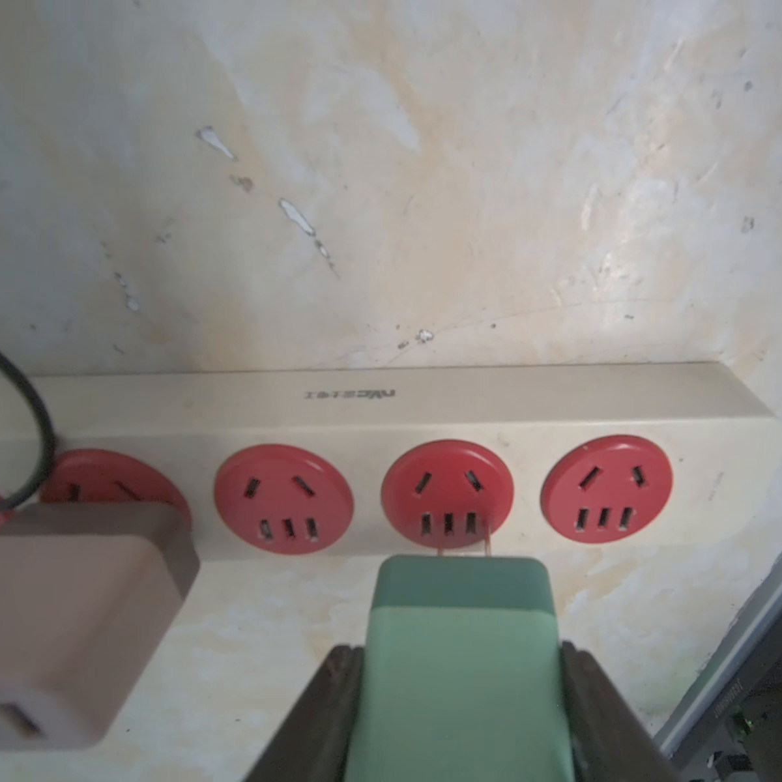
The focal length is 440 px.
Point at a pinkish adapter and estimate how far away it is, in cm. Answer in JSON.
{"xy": [63, 608], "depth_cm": 8.4}
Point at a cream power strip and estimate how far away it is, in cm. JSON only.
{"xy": [482, 406], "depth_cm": 11.3}
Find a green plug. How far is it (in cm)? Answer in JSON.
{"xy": [461, 608], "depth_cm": 8.7}
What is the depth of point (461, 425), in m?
0.109
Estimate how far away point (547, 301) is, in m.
0.123
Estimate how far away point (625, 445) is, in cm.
11.1
